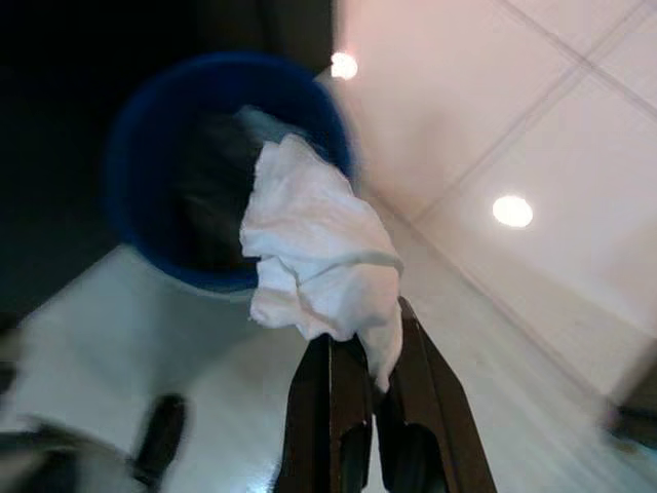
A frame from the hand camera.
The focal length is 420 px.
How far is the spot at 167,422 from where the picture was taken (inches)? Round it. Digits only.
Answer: 25
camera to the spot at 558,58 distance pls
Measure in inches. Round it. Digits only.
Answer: 35
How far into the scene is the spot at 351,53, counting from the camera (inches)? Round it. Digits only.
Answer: 35
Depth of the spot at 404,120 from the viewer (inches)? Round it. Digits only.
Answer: 33
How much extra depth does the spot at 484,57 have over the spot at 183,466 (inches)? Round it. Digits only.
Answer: 10
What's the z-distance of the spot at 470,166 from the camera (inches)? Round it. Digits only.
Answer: 32
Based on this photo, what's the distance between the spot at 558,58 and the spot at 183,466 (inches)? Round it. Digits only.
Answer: 42
